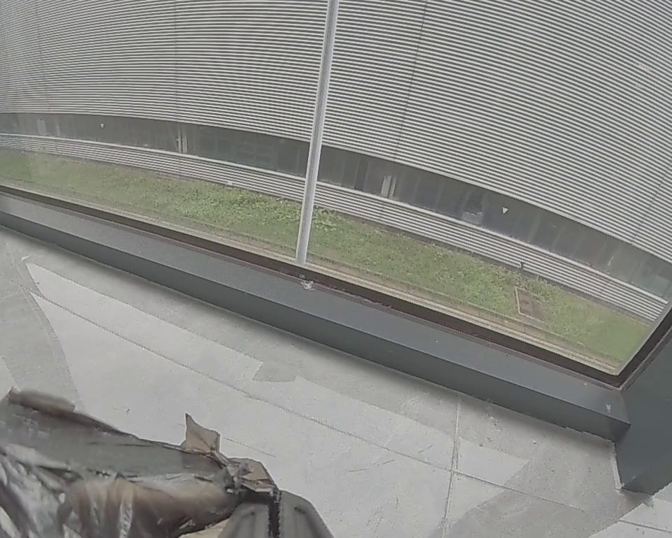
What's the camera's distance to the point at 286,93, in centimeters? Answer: About 44.4 centimetres.
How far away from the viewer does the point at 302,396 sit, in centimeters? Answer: 42.9 centimetres.
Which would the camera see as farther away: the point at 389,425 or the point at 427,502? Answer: It would be the point at 389,425.
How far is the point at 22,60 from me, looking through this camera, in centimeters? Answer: The camera is 49.1 centimetres from the point at 22,60.
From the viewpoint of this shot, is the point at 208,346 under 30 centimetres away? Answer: no
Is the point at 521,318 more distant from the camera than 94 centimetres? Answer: no
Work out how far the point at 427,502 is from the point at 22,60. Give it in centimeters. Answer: Estimated: 97.6 centimetres.
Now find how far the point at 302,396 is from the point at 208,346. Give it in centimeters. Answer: I'd say 14.8 centimetres.
